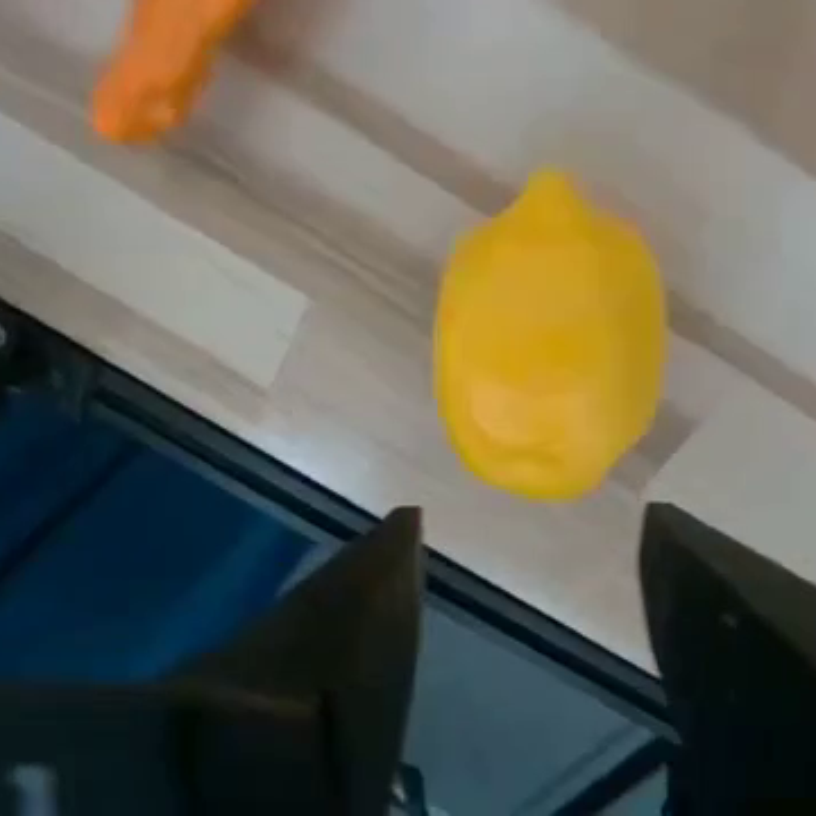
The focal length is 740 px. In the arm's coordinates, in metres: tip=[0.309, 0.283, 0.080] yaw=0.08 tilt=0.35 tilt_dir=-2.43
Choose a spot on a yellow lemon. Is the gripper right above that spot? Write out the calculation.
Yellow lemon: pixel (549, 313)
Spot straight below the gripper: (571, 426)
Error right in the picture ≈ -0.007 m
Error up in the picture ≈ 0.019 m
Picture right, in the arm's axes = (cos(yaw), sin(yaw)) = (cos(0.08), sin(0.08)) = (0.997, 0.080)
Picture up, in the arm's axes = (-sin(yaw), cos(yaw)) = (-0.080, 0.997)
Move = error right * picture right + error up * picture up = -0.007 * (0.997, 0.080) + 0.019 * (-0.080, 0.997) = (-0.008, 0.018) m
Goal = tip + move = (0.309, 0.283) + (-0.008, 0.018) = (0.301, 0.301) m
Distance to move = sqrt((-0.008)^2 + 0.018^2) = 0.01970 m
Lined up (within 0.02 m)? 0.01970 < 0.02, so yes
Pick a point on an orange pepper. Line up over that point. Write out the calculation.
Orange pepper: pixel (187, 37)
Spot straight below the gripper: (571, 426)
Error right in the picture ≈ -0.083 m
Error up in the picture ≈ 0.060 m
Picture right, in the arm's axes = (cos(yaw), sin(yaw)) = (cos(0.08), sin(0.08)) = (0.997, 0.080)
Picture up, in the arm's axes = (-sin(yaw), cos(yaw)) = (-0.080, 0.997)
Move = error right * picture right + error up * picture up = -0.083 * (0.997, 0.080) + 0.060 * (-0.080, 0.997) = (-0.088, 0.053) m
Goal = tip + move = (0.309, 0.283) + (-0.088, 0.053) = (0.221, 0.336) m
Distance to move = sqrt((-0.088)^2 + 0.053^2) = 0.103 m
Lined up already (within 0.02 m)? 0.103 >= 0.02, so no
